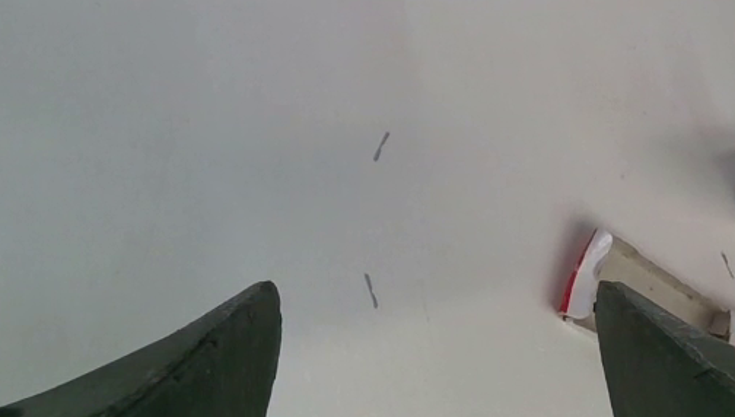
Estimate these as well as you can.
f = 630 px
(1) The spot at (636, 159) or the spot at (649, 371): which one is farther away from the camera?
Solution: the spot at (636, 159)
(2) Say the depth of the spot at (439, 398).
Solution: approx. 8.8 inches
(3) Depth of the spot at (483, 72) from the viewer?
Solution: approx. 9.9 inches
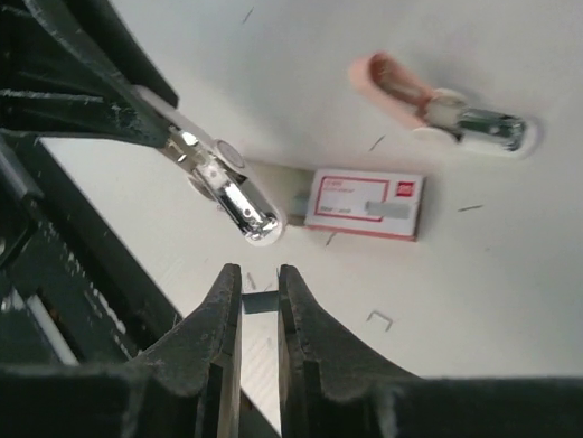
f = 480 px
(4) The spot at (186, 327) or the spot at (480, 273): which one is farther away from the camera?
Solution: the spot at (480, 273)
(5) Say the depth of the spot at (246, 347).
Solution: approx. 12.3 inches
(6) Depth of the spot at (413, 21) from the viewer?
Solution: approx. 12.9 inches
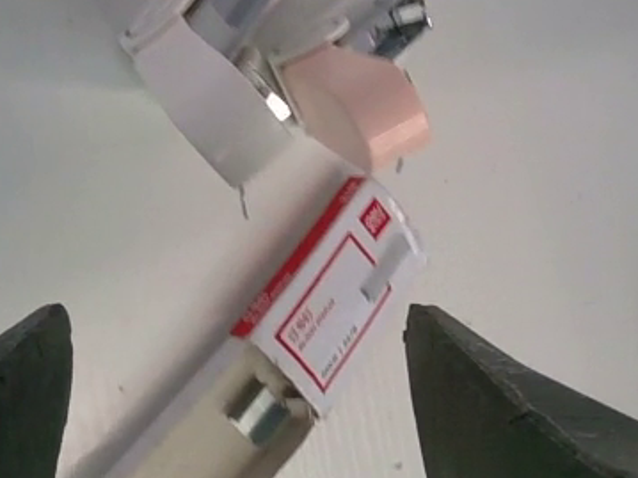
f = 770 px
(7) The spot at (93, 187) or the spot at (516, 233): which one is farther away from the camera?
Solution: the spot at (516, 233)
(8) Say the depth of the spot at (459, 77).
Solution: approx. 11.6 inches
(9) Depth of the spot at (503, 288) from the viewer?
Solution: approx. 12.5 inches
